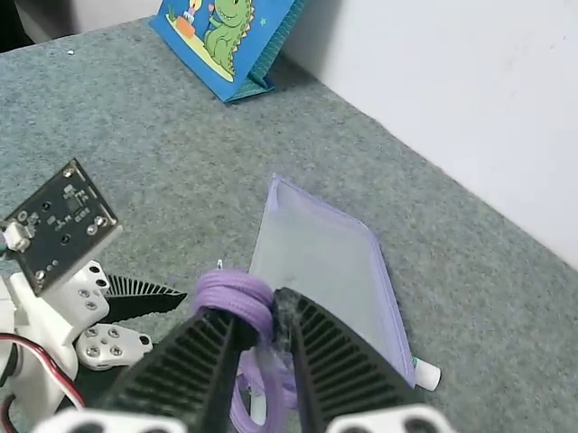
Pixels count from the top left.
What distance separates the white wall at column 452, row 90 from the camera?
Estimated at 46.8 centimetres.

From this vantage point, how far off is the spot at column 79, row 250?
Estimated at 15.5 centimetres.

Tell me the distance from the viewpoint to the spot at column 196, row 103.
Approximately 52.8 centimetres.

What's the range from the camera to the spot at column 154, row 39?
60.3 centimetres.

What's the camera's distance to the spot at column 312, row 382?
Around 9.0 centimetres.

Find the depth of the spot at column 483, row 120.
45.8 centimetres from the camera.

How far does the camera sit from the spot at column 107, row 92?
It's 51.5 centimetres away.

How far back from the lens is the spot at column 368, row 50?
Around 52.1 centimetres.

